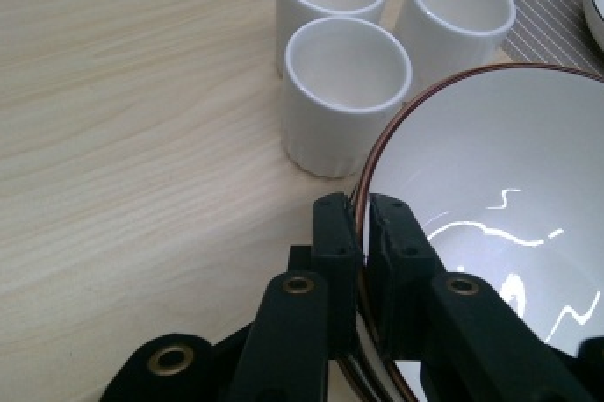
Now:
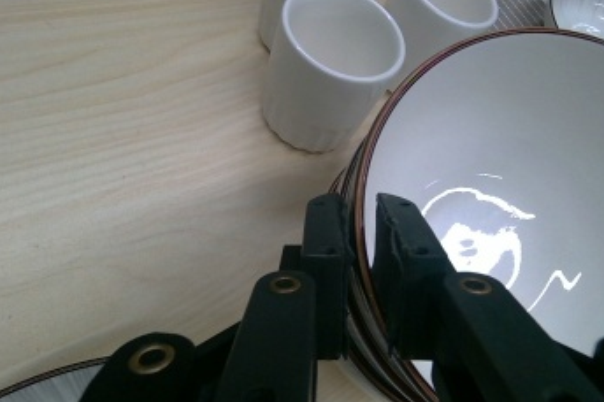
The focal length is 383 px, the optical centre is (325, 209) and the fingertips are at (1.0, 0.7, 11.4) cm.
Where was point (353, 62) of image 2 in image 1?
[358, 93]
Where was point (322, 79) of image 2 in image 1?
[327, 114]
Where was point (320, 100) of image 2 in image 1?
[330, 133]
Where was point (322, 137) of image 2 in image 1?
[339, 164]
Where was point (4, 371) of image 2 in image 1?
out of view
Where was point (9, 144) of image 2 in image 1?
[64, 200]
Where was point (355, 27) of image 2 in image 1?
[361, 57]
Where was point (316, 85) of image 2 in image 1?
[323, 119]
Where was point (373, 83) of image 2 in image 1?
[376, 112]
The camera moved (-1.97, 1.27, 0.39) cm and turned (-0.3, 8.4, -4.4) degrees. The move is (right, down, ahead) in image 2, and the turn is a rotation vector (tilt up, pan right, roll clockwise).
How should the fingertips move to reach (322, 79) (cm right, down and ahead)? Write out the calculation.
Match in image 1: (327, 114)
Lens distortion: small
Corrected for the turn = (327, 114) rotated by (0.3, -8.4, 4.4) degrees = (278, 109)
Shift in x = 278 - 322 = -44 px
Pixels from centre = 278 - 325 = -47 px
Depth = (focal length * move right - pixels from centre * move ahead) / shift = (383 * (-1.97) - (-47) * 0.39) / (-44) = (-754.51 - (-18.33)) / (-44) = -736.18 / (-44) = 16.7 cm
Right of the camera = (x - centre x) * depth / focal length = (322 - 325) * 16.7 / 383 = -0.1 cm
Down from the camera = (y - centre y) * depth / focal length = (79 - 209) * 16.7 / 383 = -5.7 cm
From the fingertips = (right, down, depth) - fingertips = (-0.1, -5.7, 16.7) - (1.0, 0.7, 11.4) = (-1.1, -6.4, 5.3) cm
Between the fingers? no
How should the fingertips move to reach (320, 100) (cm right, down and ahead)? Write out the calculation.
Match in image 1: (330, 133)
Lens distortion: small
Corrected for the turn = (330, 133) rotated by (0.3, -8.4, 4.4) degrees = (280, 129)
Shift in x = 280 - 320 = -40 px
Pixels from centre = 280 - 325 = -45 px
Depth = (focal length * move right - pixels from centre * move ahead) / shift = (383 * (-1.97) - (-45) * 0.39) / (-40) = (-754.51 - (-17.55)) / (-40) = -736.96 / (-40) = 18.4 cm
Right of the camera = (x - centre x) * depth / focal length = (320 - 325) * 18.4 / 383 = -0.2 cm
Down from the camera = (y - centre y) * depth / focal length = (100 - 209) * 18.4 / 383 = -5.2 cm
From the fingertips = (right, down, depth) - fingertips = (-0.2, -5.2, 18.4) - (1.0, 0.7, 11.4) = (-1.2, -5.9, 7.0) cm
Between the fingers? no
